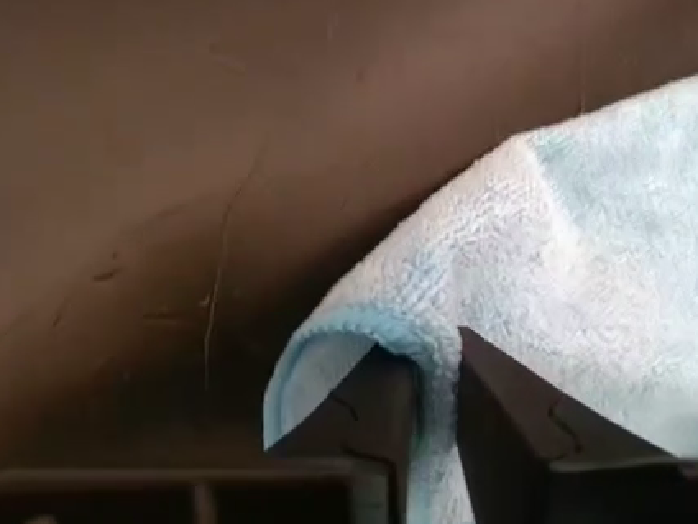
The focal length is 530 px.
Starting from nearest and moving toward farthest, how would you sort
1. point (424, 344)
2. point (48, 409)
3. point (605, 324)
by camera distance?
point (424, 344) < point (48, 409) < point (605, 324)

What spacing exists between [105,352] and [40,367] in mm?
13

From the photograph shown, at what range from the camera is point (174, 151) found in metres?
0.127

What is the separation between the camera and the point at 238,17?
0.132 metres

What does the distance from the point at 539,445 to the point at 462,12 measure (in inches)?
5.05

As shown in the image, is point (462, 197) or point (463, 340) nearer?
point (463, 340)

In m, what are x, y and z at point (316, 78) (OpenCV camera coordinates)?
(-0.008, -0.047, 0.137)

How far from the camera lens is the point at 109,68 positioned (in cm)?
12.4

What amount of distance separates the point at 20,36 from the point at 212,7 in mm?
42

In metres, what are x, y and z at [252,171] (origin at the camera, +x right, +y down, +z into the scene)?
(-0.024, -0.022, 0.132)

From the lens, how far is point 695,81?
0.541 feet

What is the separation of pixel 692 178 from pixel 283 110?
5.10 inches

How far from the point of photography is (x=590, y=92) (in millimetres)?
160

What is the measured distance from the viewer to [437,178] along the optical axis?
5.74 inches

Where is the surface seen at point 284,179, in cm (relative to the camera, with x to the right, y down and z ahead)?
(-1.6, -2.0, 13.4)

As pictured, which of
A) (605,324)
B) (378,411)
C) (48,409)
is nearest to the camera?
(378,411)

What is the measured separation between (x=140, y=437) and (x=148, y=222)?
49mm

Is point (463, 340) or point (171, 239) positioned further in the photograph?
point (171, 239)

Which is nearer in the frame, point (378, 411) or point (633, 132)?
point (378, 411)

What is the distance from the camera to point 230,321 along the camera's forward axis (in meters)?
0.130

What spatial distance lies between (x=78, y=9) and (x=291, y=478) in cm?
12.6

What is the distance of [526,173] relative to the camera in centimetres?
14.1

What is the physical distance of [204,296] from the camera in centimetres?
12.9
